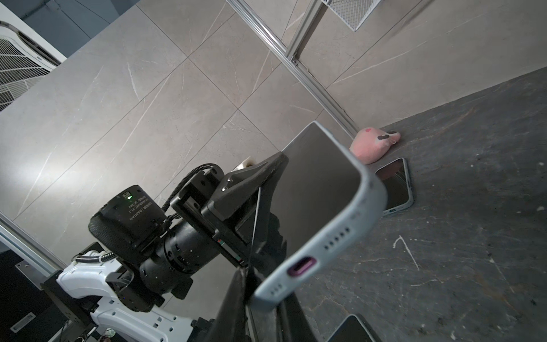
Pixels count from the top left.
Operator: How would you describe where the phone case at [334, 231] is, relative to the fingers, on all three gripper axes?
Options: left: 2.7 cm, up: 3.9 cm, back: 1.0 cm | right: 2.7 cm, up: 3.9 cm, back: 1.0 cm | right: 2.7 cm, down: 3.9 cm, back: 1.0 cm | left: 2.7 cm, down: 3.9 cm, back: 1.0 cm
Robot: right: 2.7 cm, up: 3.9 cm, back: 1.0 cm
